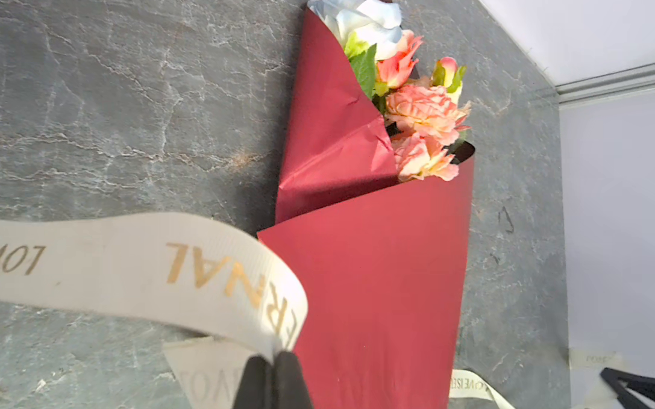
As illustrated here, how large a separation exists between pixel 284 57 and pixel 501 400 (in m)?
0.47

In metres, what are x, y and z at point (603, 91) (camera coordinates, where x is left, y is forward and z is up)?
(-0.518, 0.853, 0.210)

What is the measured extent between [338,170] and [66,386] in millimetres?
216

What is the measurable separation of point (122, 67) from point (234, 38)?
9.5cm

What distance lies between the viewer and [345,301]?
31.6 cm

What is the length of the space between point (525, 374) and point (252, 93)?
1.758ft

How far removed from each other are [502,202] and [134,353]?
53.3 centimetres

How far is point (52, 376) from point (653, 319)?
87.2 cm

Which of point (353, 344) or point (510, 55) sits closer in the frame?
point (353, 344)

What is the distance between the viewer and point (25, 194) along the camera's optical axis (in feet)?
0.64

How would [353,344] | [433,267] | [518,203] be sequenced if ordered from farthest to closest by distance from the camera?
[518,203] → [433,267] → [353,344]

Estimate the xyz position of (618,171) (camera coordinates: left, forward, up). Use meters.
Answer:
(-0.518, 0.833, 0.064)

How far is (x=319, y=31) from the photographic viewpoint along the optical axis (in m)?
0.32

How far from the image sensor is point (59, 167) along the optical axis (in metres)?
0.21

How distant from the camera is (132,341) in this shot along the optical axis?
23.9cm

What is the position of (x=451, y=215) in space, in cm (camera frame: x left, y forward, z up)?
(-10.9, 40.0, -0.6)

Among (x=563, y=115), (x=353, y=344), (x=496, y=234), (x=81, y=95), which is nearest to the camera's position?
(x=81, y=95)

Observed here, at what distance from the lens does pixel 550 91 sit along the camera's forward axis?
81.6cm

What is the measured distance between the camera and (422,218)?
0.36 meters

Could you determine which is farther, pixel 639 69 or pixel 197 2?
pixel 639 69

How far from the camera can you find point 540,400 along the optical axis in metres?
0.66

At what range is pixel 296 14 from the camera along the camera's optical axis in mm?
347

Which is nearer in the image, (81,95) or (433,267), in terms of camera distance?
(81,95)
